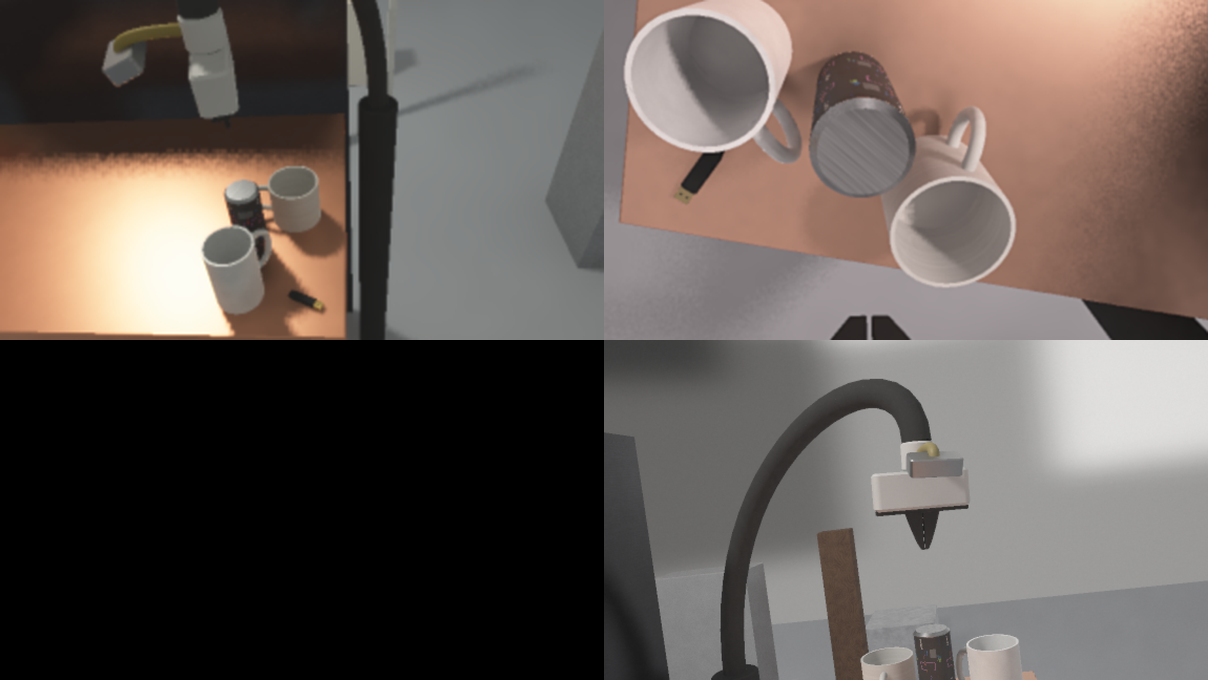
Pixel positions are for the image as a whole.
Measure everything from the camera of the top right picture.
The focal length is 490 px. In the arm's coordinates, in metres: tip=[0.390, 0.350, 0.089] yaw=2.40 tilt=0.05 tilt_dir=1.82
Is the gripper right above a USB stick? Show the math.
USB stick: at (698, 175)
Spot straight below the gripper: (852, 156)
Error right in the picture ≈ -0.112 m
Error up in the picture ≈ -0.064 m
Picture right, in the arm's axes = (cos(yaw), sin(yaw)) = (cos(2.40), sin(2.40)) = (-0.737, 0.675)
Picture up, in the arm's axes = (-sin(yaw), cos(yaw)) = (-0.675, -0.737)
Move = error right × picture right + error up × picture up = -0.112 × (-0.737, 0.675) + (-0.064) × (-0.675, -0.737) = (0.126, -0.028) m
Target = tip + move = (0.390, 0.350) + (0.126, -0.028) = (0.516, 0.322) m
Length of the move = √(0.126² + (-0.028)²) = 0.129 m
Lined up (within 0.02 m)? 0.129 ≥ 0.02, so no
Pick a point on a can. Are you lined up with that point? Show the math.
Can: at (859, 128)
Spot straight below the gripper: (852, 156)
Error right in the picture ≈ 0.003 m
Error up in the picture ≈ 0.014 m
Picture right, in the arm's axes = (cos(yaw), sin(yaw)) = (cos(2.40), sin(2.40)) = (-0.737, 0.675)
Picture up, in the arm's axes = (-sin(yaw), cos(yaw)) = (-0.675, -0.737)
Move = error right × picture right + error up × picture up = 0.003 × (-0.737, 0.675) + 0.014 × (-0.675, -0.737) = (-0.012, -0.008) m
Target = tip + move = (0.390, 0.350) + (-0.012, -0.008) = (0.378, 0.342) m
Length of the move = √((-0.012)² + (-0.008)²) = 0.014 m
Lined up (within 0.02 m)? 0.014 < 0.02, so yes
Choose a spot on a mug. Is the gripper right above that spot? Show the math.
Mug: at (714, 76)
Spot straight below the gripper: (852, 156)
Error right in the picture ≈ -0.094 m
Error up in the picture ≈ 0.010 m
Picture right, in the arm's axes = (cos(yaw), sin(yaw)) = (cos(2.40), sin(2.40)) = (-0.737, 0.675)
Picture up, in the arm's axes = (-sin(yaw), cos(yaw)) = (-0.675, -0.737)
Move = error right × picture right + error up × picture up = -0.094 × (-0.737, 0.675) + 0.010 × (-0.675, -0.737) = (0.063, -0.071) m
Target = tip + move = (0.390, 0.350) + (0.063, -0.071) = (0.453, 0.279) m
Length of the move = √(0.063² + (-0.071)²) = 0.095 m
Lined up (within 0.02 m)? 0.095 ≥ 0.02, so no
